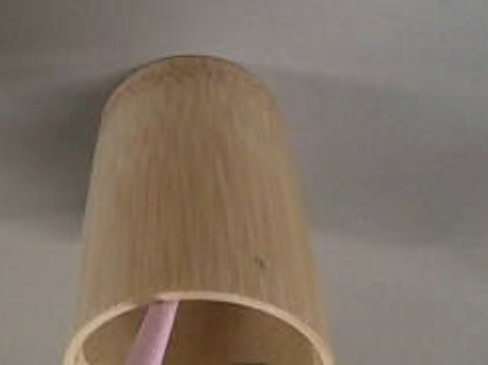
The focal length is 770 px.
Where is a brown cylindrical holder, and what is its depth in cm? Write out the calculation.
Position in the image: (197, 209)
Edges: (80, 279), (309, 237)
Apparent size = √((309 - 80)² + (279 - 237)²) = 233 px
Physical size ≈ 7.5 cm
Distance from the camera = focal length × physical size / apparent size = 770 × 7.5 / 233 = 24.8 cm
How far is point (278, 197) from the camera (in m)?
0.253
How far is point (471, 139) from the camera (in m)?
0.319
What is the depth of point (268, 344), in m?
0.261
